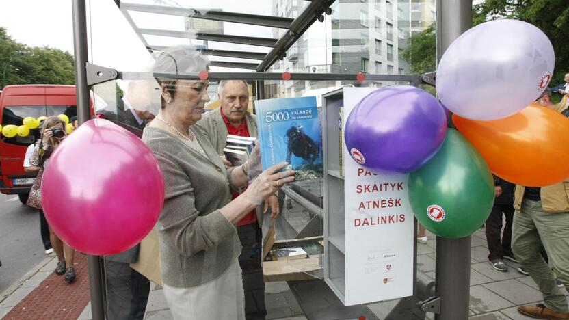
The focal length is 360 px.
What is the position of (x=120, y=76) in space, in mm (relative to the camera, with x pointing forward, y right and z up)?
(1475, -681, 347)

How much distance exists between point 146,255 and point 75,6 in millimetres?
1158

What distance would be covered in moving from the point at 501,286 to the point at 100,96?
4066 mm

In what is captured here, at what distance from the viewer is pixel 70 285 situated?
4258mm

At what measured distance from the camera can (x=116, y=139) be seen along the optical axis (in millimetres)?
1107

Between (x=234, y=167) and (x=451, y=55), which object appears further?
(x=234, y=167)

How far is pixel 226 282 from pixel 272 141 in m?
0.71

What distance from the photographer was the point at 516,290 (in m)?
3.62

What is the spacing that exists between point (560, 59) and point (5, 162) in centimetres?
1656

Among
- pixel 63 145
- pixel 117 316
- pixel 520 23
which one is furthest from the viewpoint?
pixel 117 316

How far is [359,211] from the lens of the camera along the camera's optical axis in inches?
62.5

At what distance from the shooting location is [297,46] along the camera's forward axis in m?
2.93

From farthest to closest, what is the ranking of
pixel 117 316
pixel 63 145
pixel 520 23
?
pixel 117 316 > pixel 520 23 > pixel 63 145

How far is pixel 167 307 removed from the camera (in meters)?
1.62

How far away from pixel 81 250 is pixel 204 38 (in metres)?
1.56

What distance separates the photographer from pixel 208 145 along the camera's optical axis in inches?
63.0

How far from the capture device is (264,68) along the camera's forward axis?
13.2 feet

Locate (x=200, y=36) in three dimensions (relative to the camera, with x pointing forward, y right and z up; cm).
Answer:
(219, -52, 76)

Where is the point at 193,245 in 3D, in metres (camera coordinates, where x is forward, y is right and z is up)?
(1.38, -0.35, -0.33)

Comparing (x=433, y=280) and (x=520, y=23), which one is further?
(x=433, y=280)

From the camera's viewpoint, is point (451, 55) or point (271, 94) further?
point (271, 94)

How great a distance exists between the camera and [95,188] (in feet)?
3.37

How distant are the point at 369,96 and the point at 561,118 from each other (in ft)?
2.52
